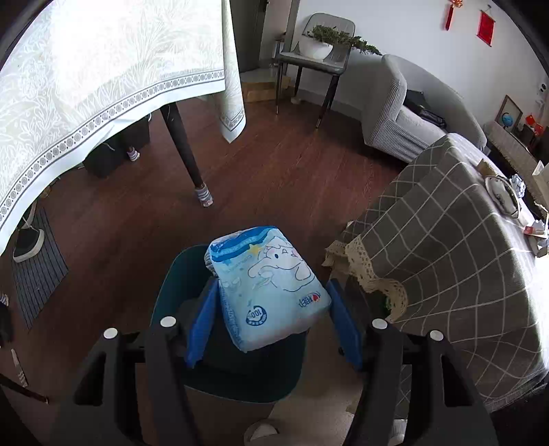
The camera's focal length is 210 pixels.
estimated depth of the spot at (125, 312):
0.474 m
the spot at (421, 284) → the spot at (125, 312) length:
0.705 m
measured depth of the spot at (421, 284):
0.225 m
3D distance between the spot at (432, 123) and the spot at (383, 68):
0.431 m
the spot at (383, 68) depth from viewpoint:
0.781 m
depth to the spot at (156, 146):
0.941 m
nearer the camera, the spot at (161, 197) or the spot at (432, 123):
the spot at (161, 197)
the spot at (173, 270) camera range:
0.302 m
